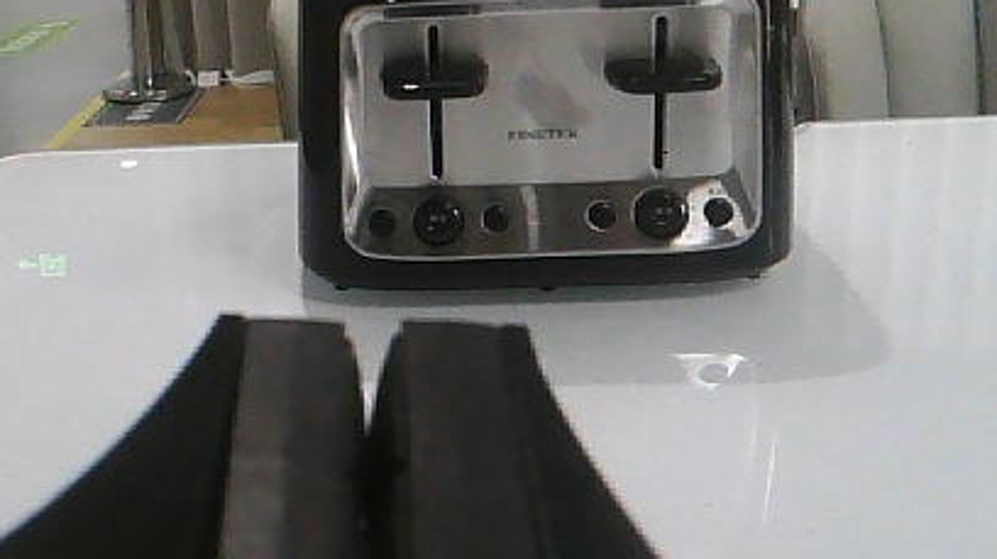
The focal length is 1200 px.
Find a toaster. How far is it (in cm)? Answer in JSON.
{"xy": [548, 103], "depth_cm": 61.7}
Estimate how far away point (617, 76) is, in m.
0.608
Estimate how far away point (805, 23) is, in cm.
131.5
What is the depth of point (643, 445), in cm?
50.1
